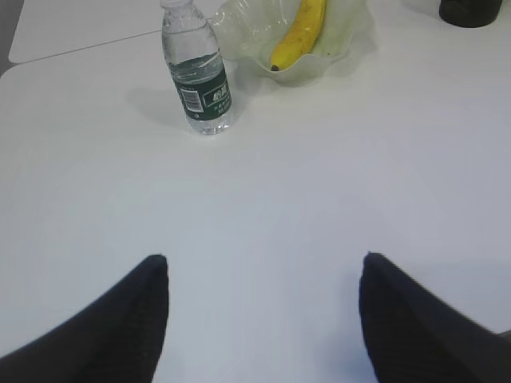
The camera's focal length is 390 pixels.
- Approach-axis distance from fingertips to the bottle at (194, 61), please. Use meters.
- 0.315 meters
